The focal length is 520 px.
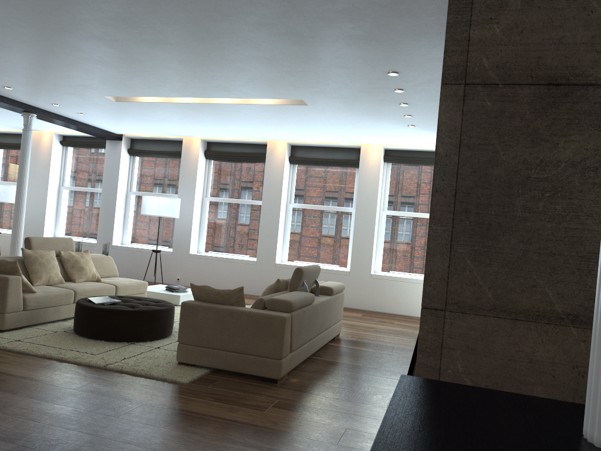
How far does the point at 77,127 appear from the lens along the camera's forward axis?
987 cm

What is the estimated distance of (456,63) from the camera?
2326mm

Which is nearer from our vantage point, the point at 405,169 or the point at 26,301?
the point at 26,301

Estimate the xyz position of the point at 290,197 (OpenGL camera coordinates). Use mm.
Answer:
(-204, 553, -10319)

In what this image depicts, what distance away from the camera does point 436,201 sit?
7.63ft

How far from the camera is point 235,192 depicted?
10668 millimetres

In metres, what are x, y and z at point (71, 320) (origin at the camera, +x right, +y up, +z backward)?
(-2.72, -1.13, -6.18)

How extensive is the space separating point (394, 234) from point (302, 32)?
584cm

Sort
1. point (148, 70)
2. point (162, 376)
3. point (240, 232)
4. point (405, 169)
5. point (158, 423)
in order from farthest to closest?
point (240, 232) → point (405, 169) → point (148, 70) → point (162, 376) → point (158, 423)

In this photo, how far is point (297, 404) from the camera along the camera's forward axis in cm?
396

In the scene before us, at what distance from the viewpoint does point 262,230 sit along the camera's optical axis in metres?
10.1

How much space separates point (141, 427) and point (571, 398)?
2.45m

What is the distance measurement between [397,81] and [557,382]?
4.03 m

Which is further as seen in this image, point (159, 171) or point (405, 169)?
point (159, 171)

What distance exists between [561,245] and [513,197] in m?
0.28

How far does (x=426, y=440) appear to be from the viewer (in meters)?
0.99

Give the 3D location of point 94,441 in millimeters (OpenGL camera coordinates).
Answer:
(-1183, -1244, -2994)

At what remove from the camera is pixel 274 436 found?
10.9 feet

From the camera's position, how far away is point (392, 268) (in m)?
9.67

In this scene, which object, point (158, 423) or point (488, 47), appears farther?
point (158, 423)

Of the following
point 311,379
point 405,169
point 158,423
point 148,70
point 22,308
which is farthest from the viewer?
point 405,169

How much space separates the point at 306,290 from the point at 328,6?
2866 millimetres

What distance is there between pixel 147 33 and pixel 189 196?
595cm
